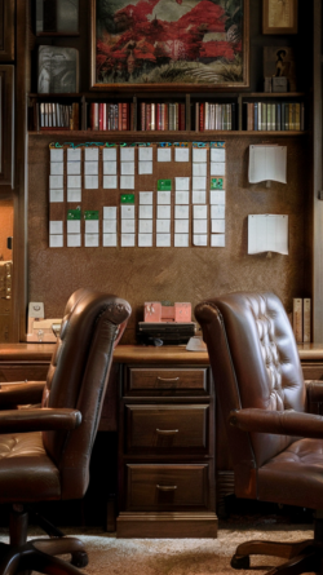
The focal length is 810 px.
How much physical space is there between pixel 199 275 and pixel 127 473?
1111mm

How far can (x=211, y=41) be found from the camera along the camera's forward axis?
13.5 feet

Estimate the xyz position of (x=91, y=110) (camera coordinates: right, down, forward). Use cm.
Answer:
(-37, -92, 415)

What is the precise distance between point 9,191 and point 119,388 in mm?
1131

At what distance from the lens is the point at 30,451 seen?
3.17 metres

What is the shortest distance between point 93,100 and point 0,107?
50 cm

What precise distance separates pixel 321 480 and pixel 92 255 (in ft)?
6.07

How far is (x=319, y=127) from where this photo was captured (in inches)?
157

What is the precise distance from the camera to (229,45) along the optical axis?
4.12 m

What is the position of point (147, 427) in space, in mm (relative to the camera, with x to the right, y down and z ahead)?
(-61, 621, 3738)

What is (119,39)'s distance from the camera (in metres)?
4.12

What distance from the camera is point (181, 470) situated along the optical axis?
375 cm

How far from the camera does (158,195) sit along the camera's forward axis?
427cm

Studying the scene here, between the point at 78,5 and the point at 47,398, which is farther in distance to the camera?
the point at 78,5

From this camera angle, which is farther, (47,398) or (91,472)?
(91,472)

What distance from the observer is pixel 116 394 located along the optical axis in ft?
12.3

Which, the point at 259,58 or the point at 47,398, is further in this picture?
the point at 259,58

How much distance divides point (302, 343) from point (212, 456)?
77 centimetres

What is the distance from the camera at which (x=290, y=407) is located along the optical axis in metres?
3.35

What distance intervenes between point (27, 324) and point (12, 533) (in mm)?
1214

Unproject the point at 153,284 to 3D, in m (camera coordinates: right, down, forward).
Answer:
(-0.04, -0.02, 4.31)
